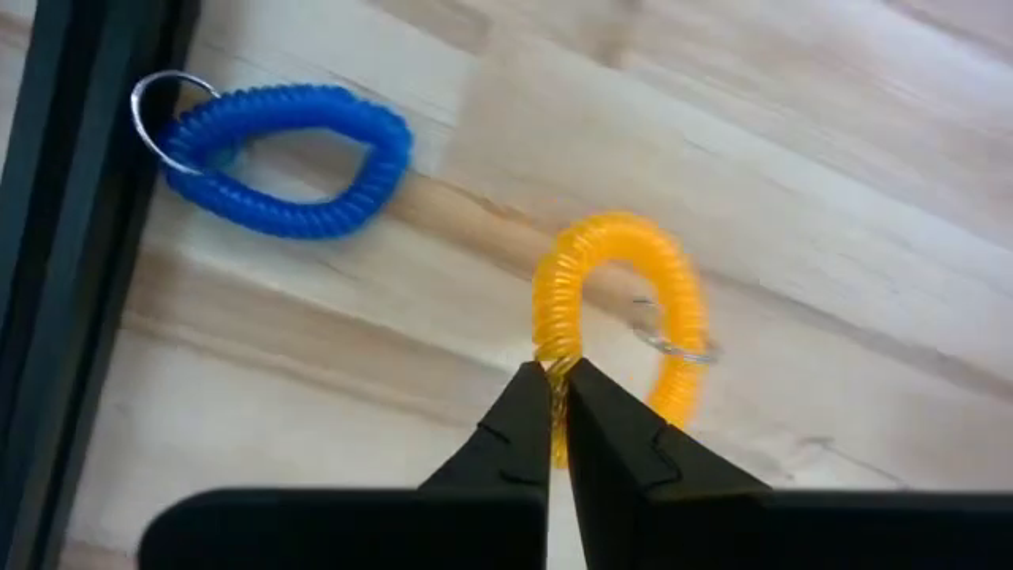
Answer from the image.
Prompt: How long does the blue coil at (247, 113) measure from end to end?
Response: 54 mm

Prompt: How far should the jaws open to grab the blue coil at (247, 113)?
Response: 36 mm

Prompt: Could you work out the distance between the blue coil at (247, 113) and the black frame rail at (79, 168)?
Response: 37 mm

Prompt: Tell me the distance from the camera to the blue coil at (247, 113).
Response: 122 mm

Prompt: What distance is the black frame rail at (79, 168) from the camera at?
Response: 112 mm

